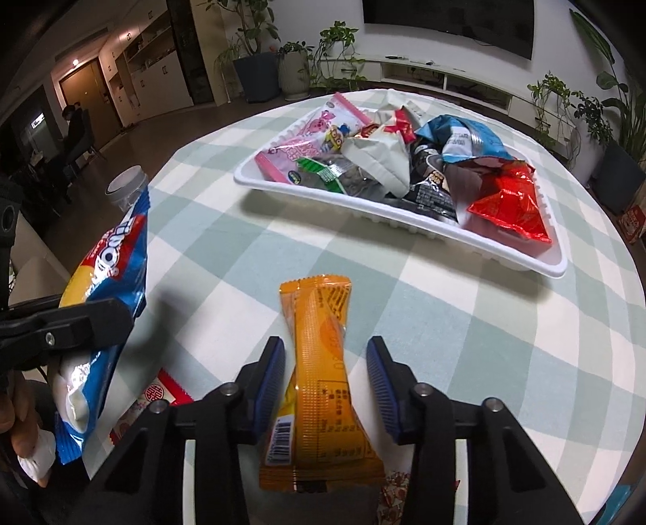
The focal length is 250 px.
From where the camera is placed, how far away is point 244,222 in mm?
193

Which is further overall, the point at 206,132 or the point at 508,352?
the point at 206,132

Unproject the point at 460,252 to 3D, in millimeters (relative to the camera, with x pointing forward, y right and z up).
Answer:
(158, 97, 20)

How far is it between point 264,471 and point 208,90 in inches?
135.50

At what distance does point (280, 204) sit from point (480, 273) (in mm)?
166

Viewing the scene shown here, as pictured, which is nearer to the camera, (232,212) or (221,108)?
(232,212)

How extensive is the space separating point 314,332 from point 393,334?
4.6cm

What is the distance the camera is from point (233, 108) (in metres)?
2.02

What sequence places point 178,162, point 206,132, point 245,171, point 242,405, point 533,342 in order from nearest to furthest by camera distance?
point 242,405 → point 533,342 → point 245,171 → point 178,162 → point 206,132

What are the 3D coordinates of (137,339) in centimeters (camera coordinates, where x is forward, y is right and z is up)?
(14.0, -13.7, -4.3)

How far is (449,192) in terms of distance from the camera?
0.15m

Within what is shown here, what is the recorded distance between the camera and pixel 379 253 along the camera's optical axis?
164 mm

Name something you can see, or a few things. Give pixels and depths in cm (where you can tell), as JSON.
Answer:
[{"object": "orange snack packet", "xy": [323, 388], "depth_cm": 10.0}, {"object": "white tray", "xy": [363, 210], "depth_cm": 15.2}, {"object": "low white cabinet", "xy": [444, 77]}, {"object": "person", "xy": [75, 121]}]

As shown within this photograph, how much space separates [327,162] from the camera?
0.615 feet

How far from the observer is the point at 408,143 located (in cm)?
17.2

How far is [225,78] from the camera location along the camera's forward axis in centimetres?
203.4

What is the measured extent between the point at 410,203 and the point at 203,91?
3.41m

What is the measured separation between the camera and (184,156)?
0.29 metres
